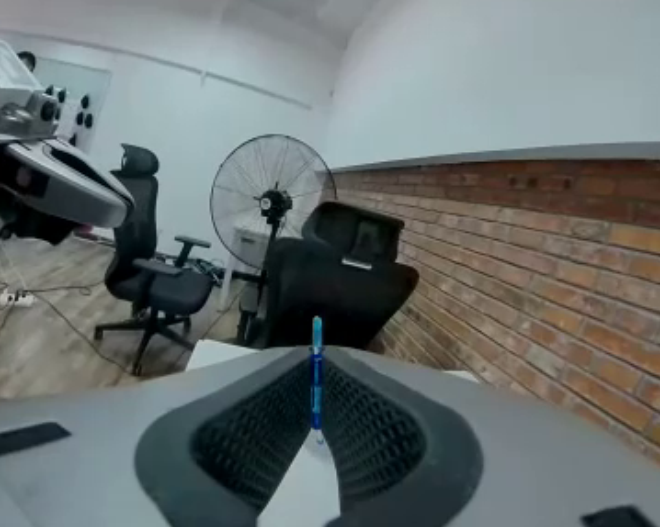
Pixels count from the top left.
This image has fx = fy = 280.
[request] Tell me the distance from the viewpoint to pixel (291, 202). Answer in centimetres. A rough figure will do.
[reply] 160 centimetres.
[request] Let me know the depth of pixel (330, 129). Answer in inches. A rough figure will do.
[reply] 102 inches.
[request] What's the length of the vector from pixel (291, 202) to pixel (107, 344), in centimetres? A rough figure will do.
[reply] 142 centimetres.
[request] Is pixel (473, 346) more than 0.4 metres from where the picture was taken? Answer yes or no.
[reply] Yes.
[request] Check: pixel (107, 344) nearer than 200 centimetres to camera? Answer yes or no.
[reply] Yes.
